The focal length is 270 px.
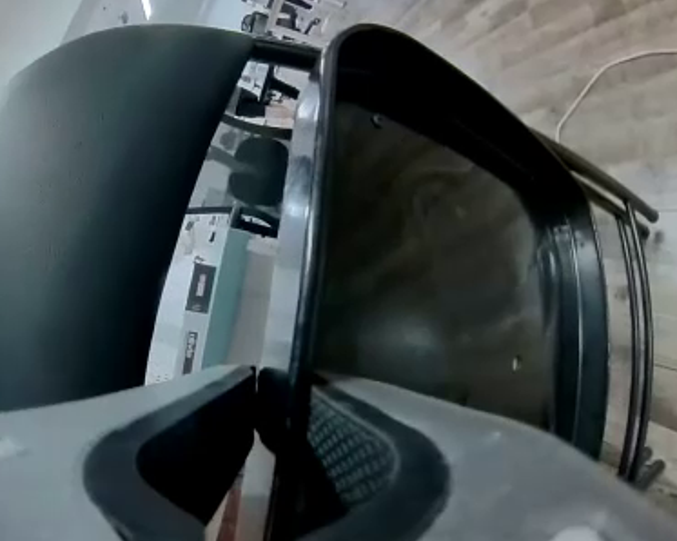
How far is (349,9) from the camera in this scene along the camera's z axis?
203.8 centimetres

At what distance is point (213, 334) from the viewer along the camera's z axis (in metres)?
0.27

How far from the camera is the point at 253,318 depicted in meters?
0.29

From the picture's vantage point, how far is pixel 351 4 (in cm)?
202.3

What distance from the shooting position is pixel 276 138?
1086mm

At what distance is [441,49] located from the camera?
3.260 feet

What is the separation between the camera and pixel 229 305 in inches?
10.86

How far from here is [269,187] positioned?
1095 millimetres
